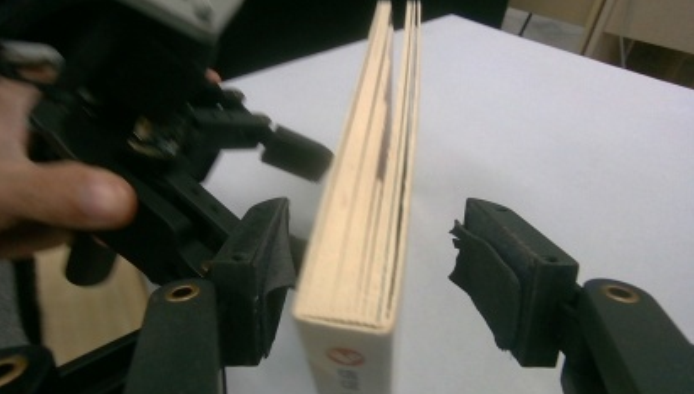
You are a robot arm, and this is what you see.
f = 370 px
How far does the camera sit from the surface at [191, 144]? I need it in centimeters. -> It's about 16.5 cm away.
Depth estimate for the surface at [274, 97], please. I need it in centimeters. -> That's 38.2 cm.
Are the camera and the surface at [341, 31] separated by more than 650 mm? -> yes
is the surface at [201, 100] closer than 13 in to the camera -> yes
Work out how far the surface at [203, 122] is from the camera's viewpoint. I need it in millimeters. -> Roughly 167 mm.
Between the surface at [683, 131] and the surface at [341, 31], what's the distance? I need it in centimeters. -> My estimate is 105.4 cm.
